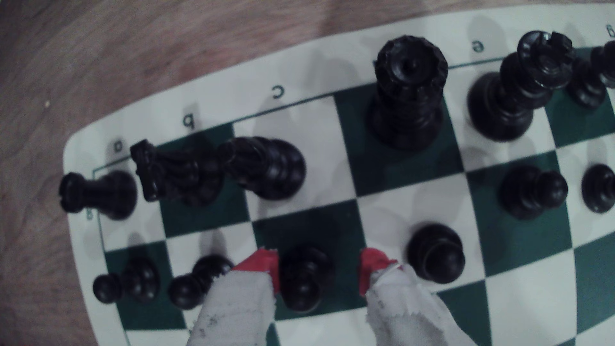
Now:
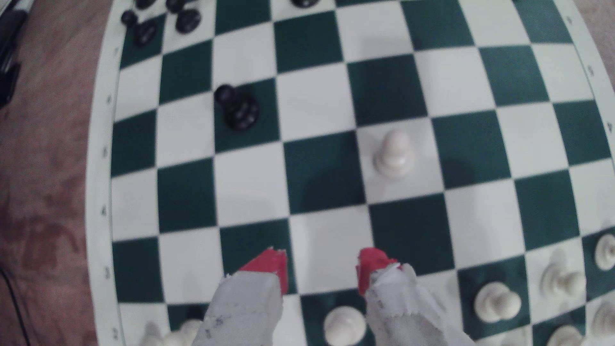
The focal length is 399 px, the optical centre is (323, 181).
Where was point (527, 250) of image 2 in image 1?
out of view
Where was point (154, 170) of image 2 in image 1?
out of view
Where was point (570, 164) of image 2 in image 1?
out of view
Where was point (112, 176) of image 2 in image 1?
out of view
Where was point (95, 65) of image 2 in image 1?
[79, 296]
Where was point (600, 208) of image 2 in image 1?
out of view
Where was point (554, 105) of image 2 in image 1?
out of view
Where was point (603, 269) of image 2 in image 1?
out of view
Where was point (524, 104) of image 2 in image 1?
out of view
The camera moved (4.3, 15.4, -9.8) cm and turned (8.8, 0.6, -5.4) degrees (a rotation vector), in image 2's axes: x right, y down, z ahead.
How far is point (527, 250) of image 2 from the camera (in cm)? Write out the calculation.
In image 1: out of view, so can't triangulate
Estimated depth ≈ 16.6 cm
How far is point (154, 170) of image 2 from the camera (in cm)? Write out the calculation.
In image 1: out of view, so can't triangulate
Estimated depth ≈ 20.7 cm
